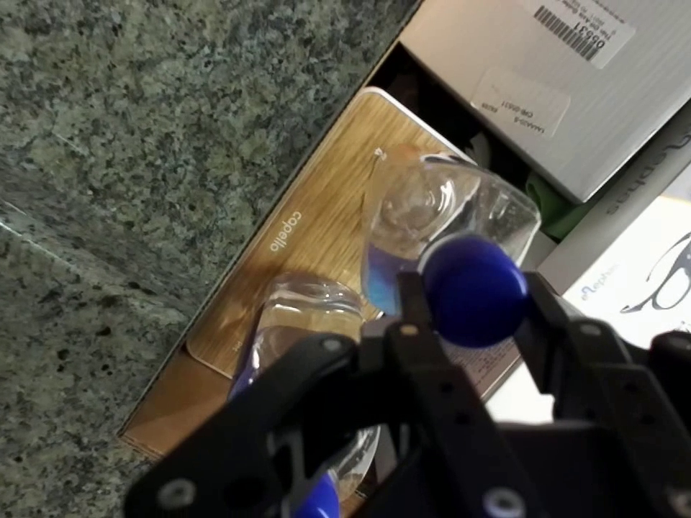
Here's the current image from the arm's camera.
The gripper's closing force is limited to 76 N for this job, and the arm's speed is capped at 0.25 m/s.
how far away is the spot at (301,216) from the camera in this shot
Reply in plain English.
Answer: About 12.8 in.
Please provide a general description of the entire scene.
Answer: A black gripper reaches from the bottom of the view towards a clear bottle with a blue cap, and a second clear bottle lies nearby. Beneath and around the bottles are a flat item with a wood-grain surface and several pale boxes, gathered inside what appears to be an open cardboard box. A speckled stone surface fills the left side of the view.
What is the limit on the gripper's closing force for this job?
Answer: The gripper's closing force is limited to 76 N.
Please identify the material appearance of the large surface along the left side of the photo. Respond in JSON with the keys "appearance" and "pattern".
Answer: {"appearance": "granite-like stone", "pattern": "speckled"}
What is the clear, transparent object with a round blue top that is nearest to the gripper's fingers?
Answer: It is a clear plastic bottle with a blue cap.
